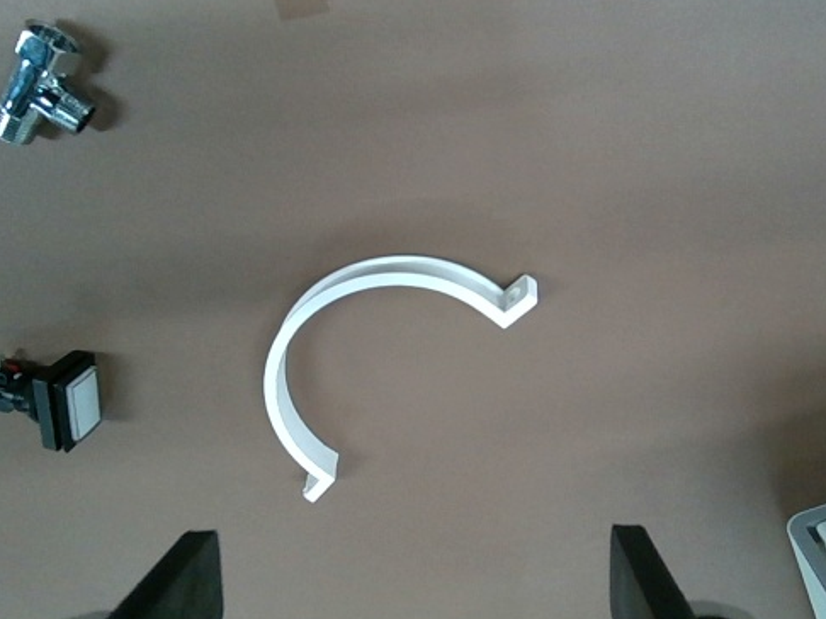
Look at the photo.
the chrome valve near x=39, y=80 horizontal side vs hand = left
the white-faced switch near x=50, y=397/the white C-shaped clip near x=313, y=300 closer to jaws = white C-shaped clip
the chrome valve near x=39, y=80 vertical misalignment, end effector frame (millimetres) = up: 147
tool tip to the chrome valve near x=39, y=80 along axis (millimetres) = 150
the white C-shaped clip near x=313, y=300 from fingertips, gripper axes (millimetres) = left: 70, up: 40, forward: 196
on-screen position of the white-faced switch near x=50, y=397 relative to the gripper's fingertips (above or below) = above
